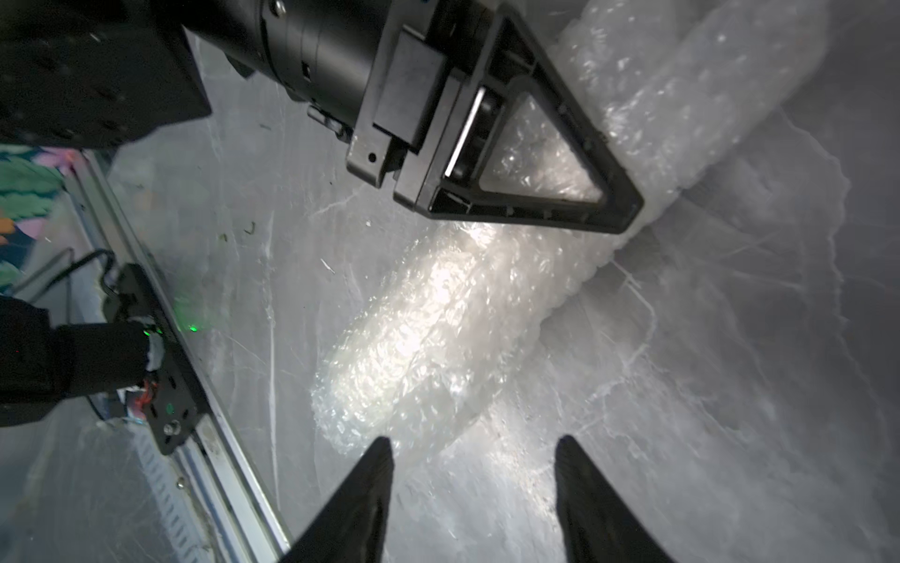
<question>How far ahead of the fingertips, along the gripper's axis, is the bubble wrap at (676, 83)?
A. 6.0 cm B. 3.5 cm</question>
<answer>A.</answer>
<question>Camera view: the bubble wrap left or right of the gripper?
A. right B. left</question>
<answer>A.</answer>
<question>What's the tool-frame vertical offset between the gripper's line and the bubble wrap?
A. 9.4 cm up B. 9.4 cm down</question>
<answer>A.</answer>
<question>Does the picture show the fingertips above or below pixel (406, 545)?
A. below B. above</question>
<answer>B.</answer>
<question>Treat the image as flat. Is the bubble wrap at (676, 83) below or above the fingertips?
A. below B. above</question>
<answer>B.</answer>
